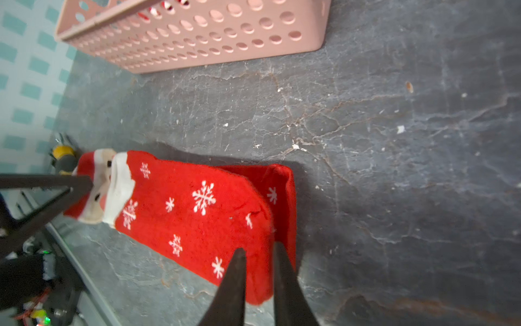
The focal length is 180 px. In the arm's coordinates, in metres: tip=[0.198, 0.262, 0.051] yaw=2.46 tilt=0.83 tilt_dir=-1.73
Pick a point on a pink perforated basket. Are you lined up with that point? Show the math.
Pink perforated basket: pixel (147, 35)
Where the gripper would land if lowered vertically: (270, 254)
Offset right in the picture ≈ -0.101 m
Offset up in the picture ≈ 0.160 m
Picture right, in the arm's axes = (cos(yaw), sin(yaw)) = (cos(2.46), sin(2.46)) = (-0.777, 0.630)
Picture up, in the arm's axes = (-sin(yaw), cos(yaw)) = (-0.630, -0.777)
Move = offset right × picture right + offset up × picture up = -0.101 × (-0.777, 0.630) + 0.160 × (-0.630, -0.777) = (-0.022, -0.188) m
Target = tip + move = (0.198, 0.262) + (-0.022, -0.188) = (0.176, 0.074) m
Length of the move = √((-0.022)² + (-0.188)²) = 0.189 m
Lined up (within 0.02 m)? 0.189 ≥ 0.02, so no
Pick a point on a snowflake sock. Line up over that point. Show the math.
Snowflake sock: pixel (196, 212)
Where the gripper would land if lowered vertically: (270, 254)
Offset right in the picture ≈ -0.071 m
Offset up in the picture ≈ 0.021 m
Picture right, in the arm's axes = (cos(yaw), sin(yaw)) = (cos(2.46), sin(2.46)) = (-0.777, 0.630)
Picture up, in the arm's axes = (-sin(yaw), cos(yaw)) = (-0.630, -0.777)
Move = offset right × picture right + offset up × picture up = -0.071 × (-0.777, 0.630) + 0.021 × (-0.630, -0.777) = (0.042, -0.061) m
Target = tip + move = (0.198, 0.262) + (0.042, -0.061) = (0.240, 0.201) m
Length of the move = √(0.042² + (-0.061)²) = 0.074 m
Lined up before moving (within 0.02 m)? 0.074 ≥ 0.02, so no
